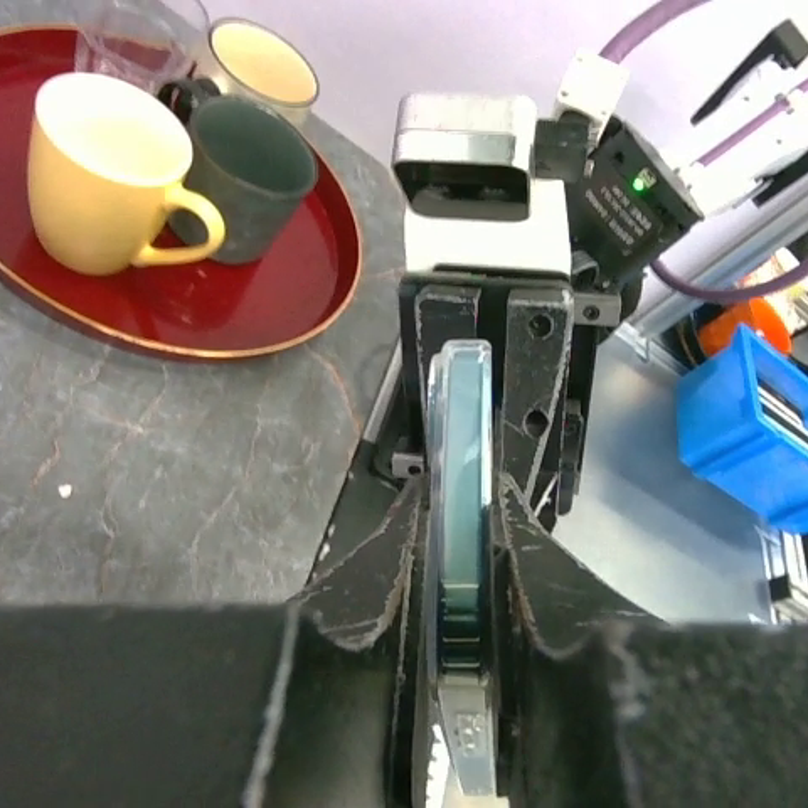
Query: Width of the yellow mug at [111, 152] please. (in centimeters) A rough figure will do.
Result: 9 centimeters or so.
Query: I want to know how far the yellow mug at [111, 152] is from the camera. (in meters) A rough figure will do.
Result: Close to 0.37 meters.
